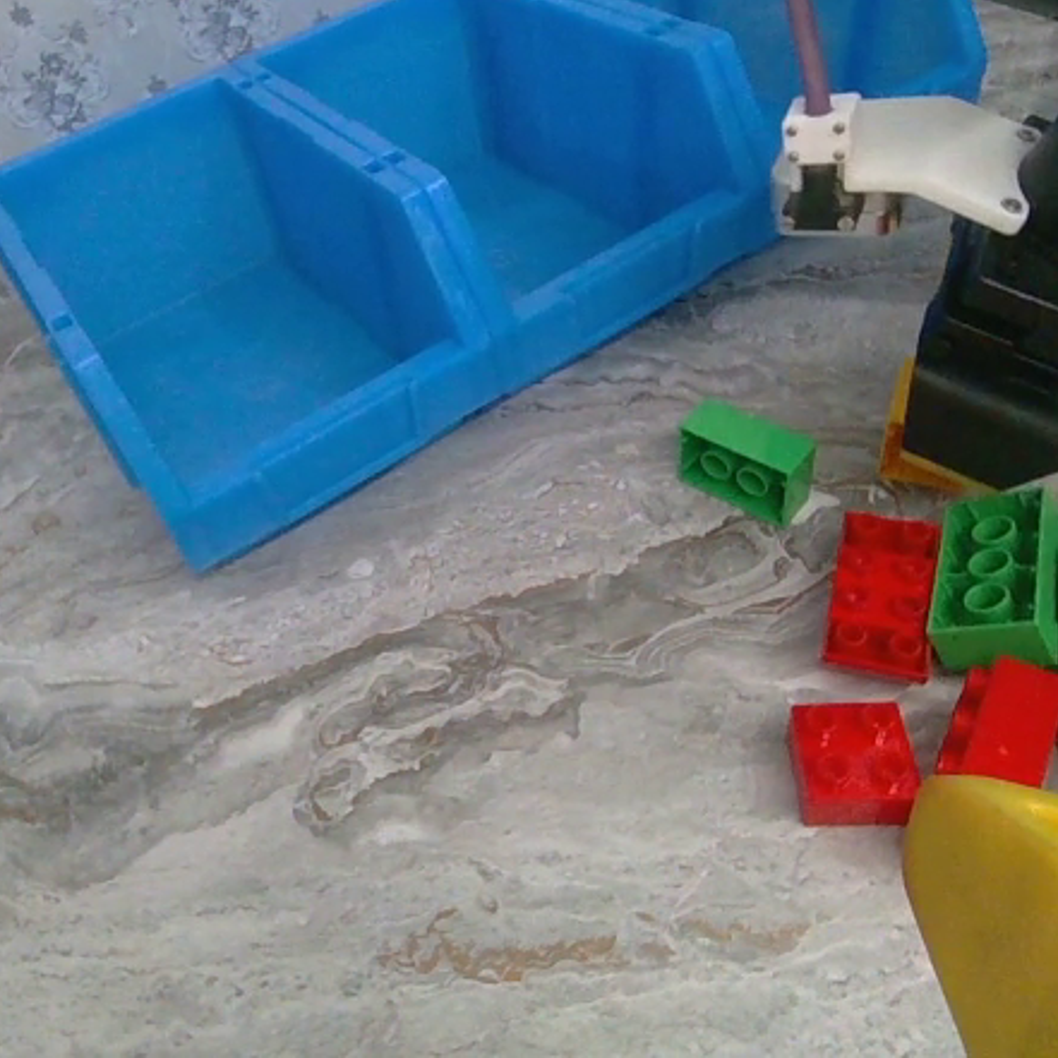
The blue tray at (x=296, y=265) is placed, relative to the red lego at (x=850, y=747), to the left in this shot.
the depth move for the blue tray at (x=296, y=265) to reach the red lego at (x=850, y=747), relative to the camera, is closer
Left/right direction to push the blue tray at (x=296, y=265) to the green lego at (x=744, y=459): right.
